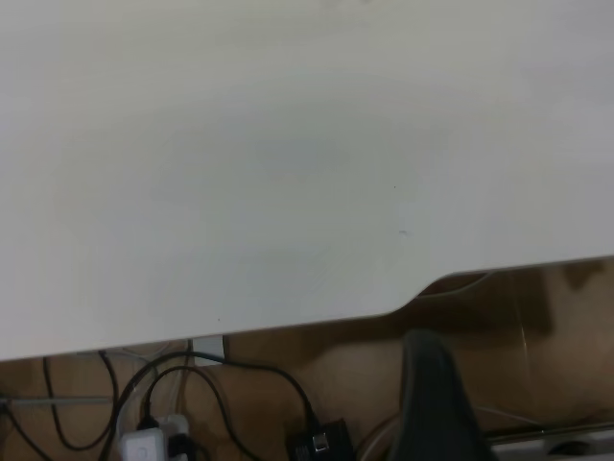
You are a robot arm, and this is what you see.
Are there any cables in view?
Yes, several cables are visible beyond the edge of the table.
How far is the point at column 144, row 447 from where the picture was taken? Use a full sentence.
The point at column 144, row 447 appears at a camera distance of 108 cm.
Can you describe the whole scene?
A pale, mostly bare tabletop fills the upper part of the view, with a curved notch in its near edge. Below the edge, cables, a white plug or adapter and a black box-like device can be seen over a brown surface. A blurry dark shape sticks up from the bottom of the frame.
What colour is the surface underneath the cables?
It is brown.
